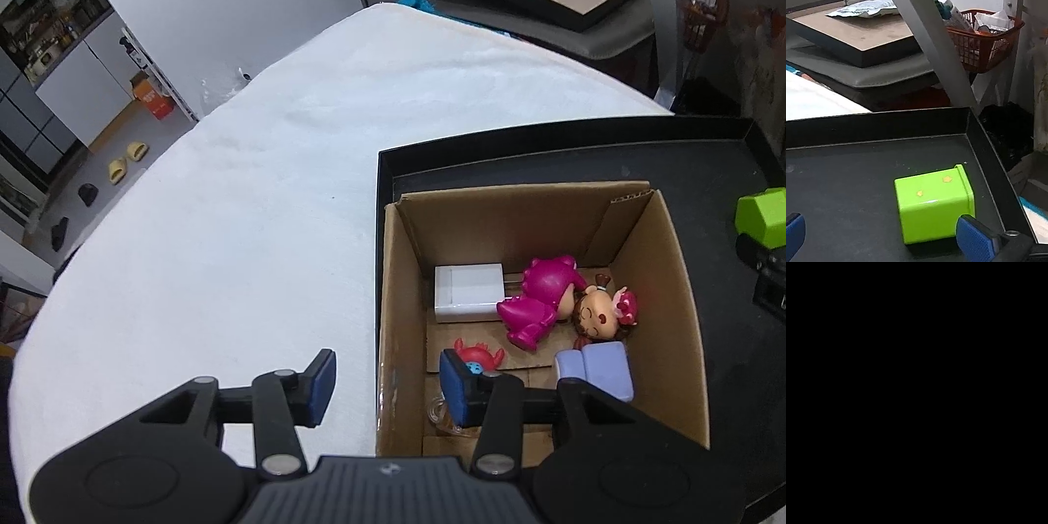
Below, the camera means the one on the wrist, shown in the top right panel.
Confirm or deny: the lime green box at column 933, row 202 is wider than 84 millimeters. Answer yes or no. No.
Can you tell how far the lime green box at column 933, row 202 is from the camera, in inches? The lime green box at column 933, row 202 sits 7.1 inches from the camera.
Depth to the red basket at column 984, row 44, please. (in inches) The z-distance from the camera to the red basket at column 984, row 44 is 18.0 inches.
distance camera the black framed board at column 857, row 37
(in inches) The black framed board at column 857, row 37 sits 25.1 inches from the camera.
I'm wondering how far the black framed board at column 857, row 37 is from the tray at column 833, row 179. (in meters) Taking depth into account, the tray at column 833, row 179 and the black framed board at column 857, row 37 are 0.470 meters apart.
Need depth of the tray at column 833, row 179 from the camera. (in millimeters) Looking through the camera, the tray at column 833, row 179 is about 266 millimeters away.
